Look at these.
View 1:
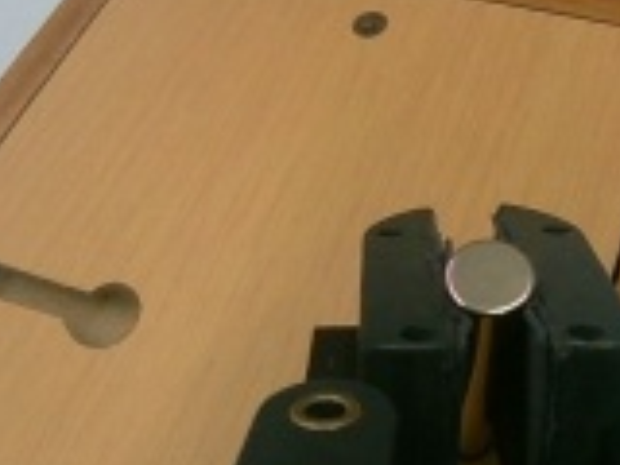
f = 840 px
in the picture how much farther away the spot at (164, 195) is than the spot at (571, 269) 5.2 cm
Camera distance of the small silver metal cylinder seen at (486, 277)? 8.5 cm
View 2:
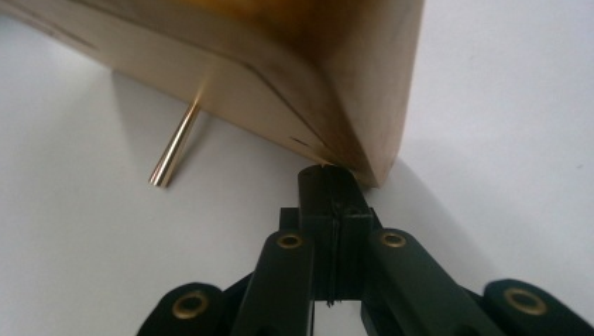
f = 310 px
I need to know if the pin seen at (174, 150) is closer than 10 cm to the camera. no
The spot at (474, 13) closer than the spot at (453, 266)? no
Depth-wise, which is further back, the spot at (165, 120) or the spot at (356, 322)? the spot at (165, 120)
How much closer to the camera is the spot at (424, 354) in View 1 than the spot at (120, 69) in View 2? 9.2 cm
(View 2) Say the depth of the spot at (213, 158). 14.5 cm
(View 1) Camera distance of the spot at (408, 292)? 8.5 cm
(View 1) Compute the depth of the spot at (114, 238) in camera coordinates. 13.6 cm
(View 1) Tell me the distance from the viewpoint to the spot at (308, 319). 11.2 cm
